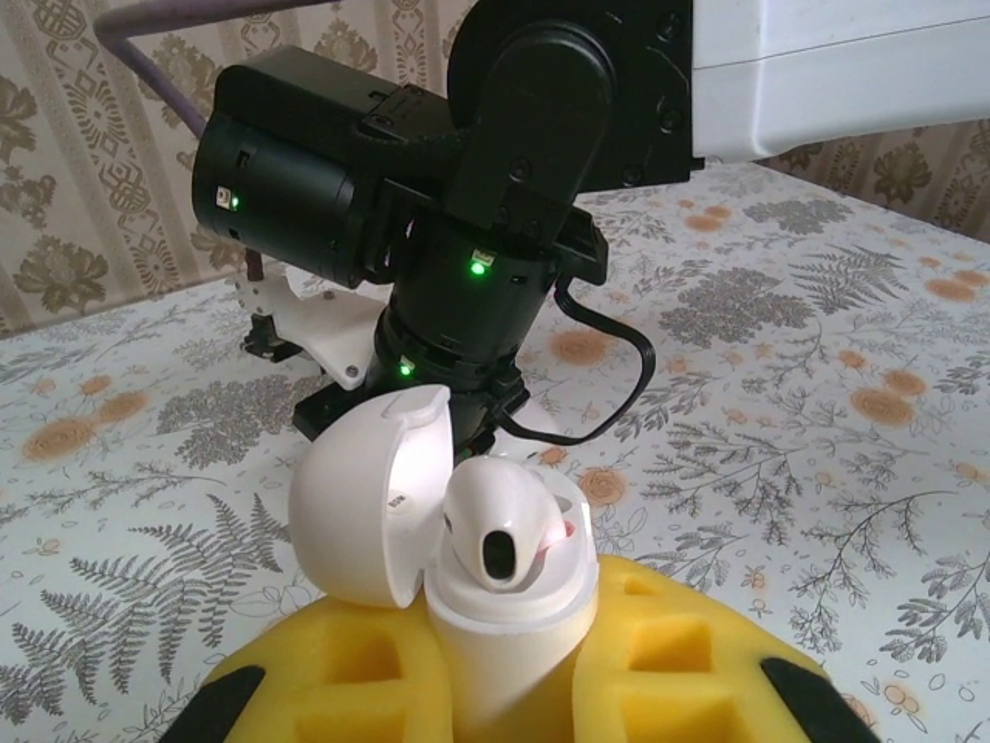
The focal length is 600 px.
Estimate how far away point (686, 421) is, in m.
0.411
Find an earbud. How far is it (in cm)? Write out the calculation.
Pixel: (503, 517)
Endpoints: (453, 473), (536, 557)
Size in the image = √((536 − 453)² + (557 − 473)²) = 118 px
Physical size ≈ 1.3 cm
Depth = focal length × physical size / size in the image = 600 × 1.3 / 118 = 6.6 cm
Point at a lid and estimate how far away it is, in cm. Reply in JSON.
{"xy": [368, 483], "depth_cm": 6.5}
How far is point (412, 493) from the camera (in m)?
0.072
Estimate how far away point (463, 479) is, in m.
0.069
